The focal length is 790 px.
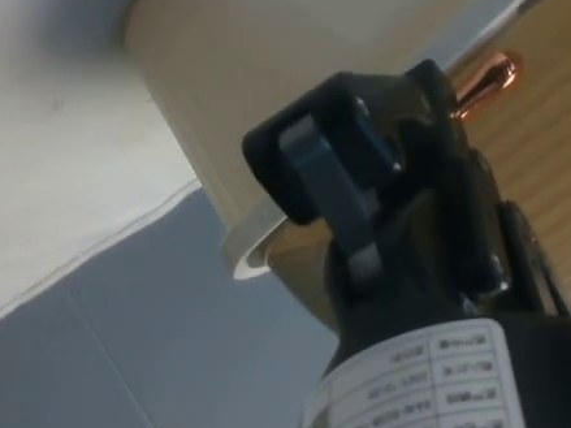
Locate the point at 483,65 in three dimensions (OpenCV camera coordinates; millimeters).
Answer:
(71, -53, 281)

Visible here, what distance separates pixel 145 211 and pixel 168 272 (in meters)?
0.733

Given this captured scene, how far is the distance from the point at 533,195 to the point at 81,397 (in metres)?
1.228

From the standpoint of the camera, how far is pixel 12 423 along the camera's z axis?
1407 mm

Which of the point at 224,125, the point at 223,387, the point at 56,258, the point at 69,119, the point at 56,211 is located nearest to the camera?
the point at 224,125

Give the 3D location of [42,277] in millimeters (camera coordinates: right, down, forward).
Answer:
(-205, 54, 680)

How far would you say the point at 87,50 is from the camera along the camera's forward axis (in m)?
0.409

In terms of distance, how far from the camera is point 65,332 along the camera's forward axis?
141.4 cm

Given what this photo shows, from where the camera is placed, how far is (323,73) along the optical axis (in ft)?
1.053

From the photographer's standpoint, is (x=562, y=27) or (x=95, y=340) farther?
(x=95, y=340)

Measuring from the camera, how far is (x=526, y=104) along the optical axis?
286mm

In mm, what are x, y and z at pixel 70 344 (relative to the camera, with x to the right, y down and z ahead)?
(-376, 228, 1411)

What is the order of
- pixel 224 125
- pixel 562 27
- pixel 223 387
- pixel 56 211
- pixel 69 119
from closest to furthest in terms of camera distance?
1. pixel 562 27
2. pixel 224 125
3. pixel 69 119
4. pixel 56 211
5. pixel 223 387

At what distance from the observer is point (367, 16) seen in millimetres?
305

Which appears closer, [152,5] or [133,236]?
[152,5]

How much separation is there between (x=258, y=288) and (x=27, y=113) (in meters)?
0.978

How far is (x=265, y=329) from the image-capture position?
1.376 m

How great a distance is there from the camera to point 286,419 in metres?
1.354

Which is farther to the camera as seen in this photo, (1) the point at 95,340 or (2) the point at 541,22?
(1) the point at 95,340

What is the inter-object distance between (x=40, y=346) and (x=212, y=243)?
35.0 centimetres

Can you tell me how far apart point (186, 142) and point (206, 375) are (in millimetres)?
1031

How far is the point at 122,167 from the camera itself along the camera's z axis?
57.2cm

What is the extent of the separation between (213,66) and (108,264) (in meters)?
1.102
